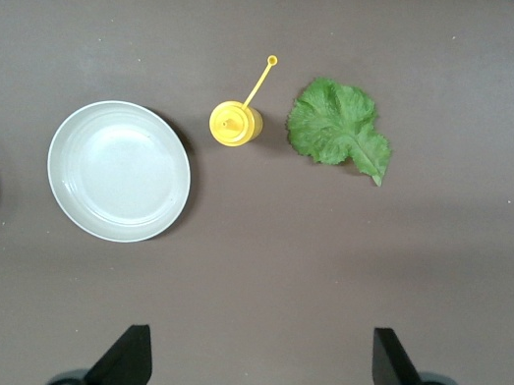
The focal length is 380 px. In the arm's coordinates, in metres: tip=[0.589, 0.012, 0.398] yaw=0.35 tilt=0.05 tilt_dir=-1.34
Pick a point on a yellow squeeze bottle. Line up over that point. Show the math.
Yellow squeeze bottle: pixel (236, 123)
Where the gripper would land: (281, 194)
Gap right in the image ≈ -0.042 m
Gap up in the image ≈ 0.098 m
Image right, in the arm's axes = (cos(yaw), sin(yaw)) = (cos(0.35), sin(0.35)) = (0.939, 0.343)
Image up, in the arm's axes = (-sin(yaw), cos(yaw)) = (-0.343, 0.939)
Move = gap right × image right + gap up × image up = -0.042 × (0.939, 0.343) + 0.098 × (-0.343, 0.939) = (-0.073, 0.078) m
Goal = tip + move = (0.589, 0.012) + (-0.073, 0.078) = (0.516, 0.090) m
Length of the move = √((-0.073)² + 0.078²) = 0.107 m
Lined up already (within 0.02 m)? 0.107 ≥ 0.02, so no
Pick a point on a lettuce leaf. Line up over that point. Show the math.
Lettuce leaf: pixel (332, 117)
Where the gripper would land: (281, 194)
Gap right in the image ≈ 0.072 m
Gap up in the image ≈ 0.109 m
Image right, in the arm's axes = (cos(yaw), sin(yaw)) = (cos(0.35), sin(0.35)) = (0.939, 0.343)
Image up, in the arm's axes = (-sin(yaw), cos(yaw)) = (-0.343, 0.939)
Move = gap right × image right + gap up × image up = 0.072 × (0.939, 0.343) + 0.109 × (-0.343, 0.939) = (0.030, 0.127) m
Goal = tip + move = (0.589, 0.012) + (0.030, 0.127) = (0.619, 0.139) m
Length of the move = √(0.030² + 0.127²) = 0.130 m
Lined up already (within 0.02 m)? 0.130 ≥ 0.02, so no
